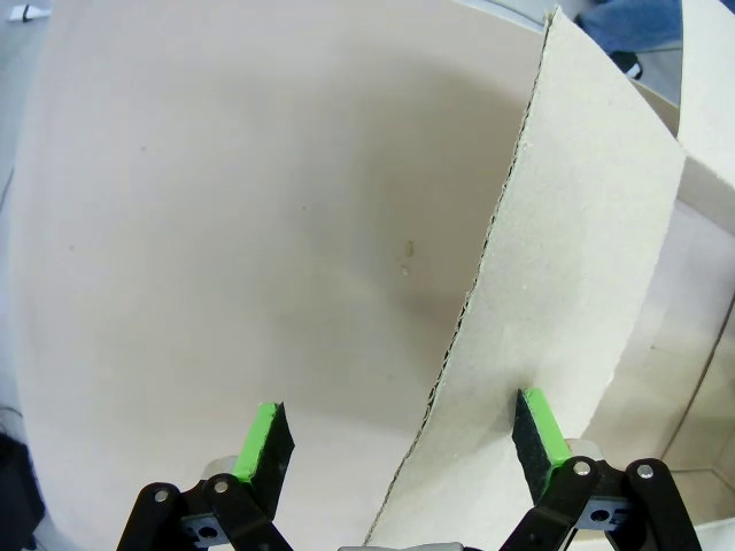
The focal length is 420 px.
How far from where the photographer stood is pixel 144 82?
232mm

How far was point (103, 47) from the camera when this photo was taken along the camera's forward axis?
0.729 ft

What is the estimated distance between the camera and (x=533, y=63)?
9.44 inches

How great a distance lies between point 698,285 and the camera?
0.283 meters

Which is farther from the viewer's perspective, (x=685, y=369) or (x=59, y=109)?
(x=685, y=369)

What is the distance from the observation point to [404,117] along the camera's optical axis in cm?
24.7

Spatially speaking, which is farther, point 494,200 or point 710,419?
point 710,419

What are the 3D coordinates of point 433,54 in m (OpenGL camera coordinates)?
(0.042, 0.145, -0.237)

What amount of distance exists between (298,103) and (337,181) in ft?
0.184

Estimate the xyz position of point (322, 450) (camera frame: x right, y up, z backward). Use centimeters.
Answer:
(-3.5, -13.0, -30.3)

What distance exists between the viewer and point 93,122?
0.773 ft

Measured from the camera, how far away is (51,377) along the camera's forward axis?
28.2cm

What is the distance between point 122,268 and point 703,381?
52.2 cm

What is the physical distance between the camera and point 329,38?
0.232 m

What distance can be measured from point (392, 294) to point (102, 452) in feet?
0.970

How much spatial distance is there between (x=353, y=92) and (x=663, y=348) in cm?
32.4

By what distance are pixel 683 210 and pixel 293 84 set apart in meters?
0.312

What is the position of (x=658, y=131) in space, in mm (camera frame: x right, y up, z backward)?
(115, 60, -129)

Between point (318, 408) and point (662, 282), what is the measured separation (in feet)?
0.953

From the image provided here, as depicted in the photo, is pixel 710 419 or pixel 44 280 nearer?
pixel 44 280

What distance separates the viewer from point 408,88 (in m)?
0.243
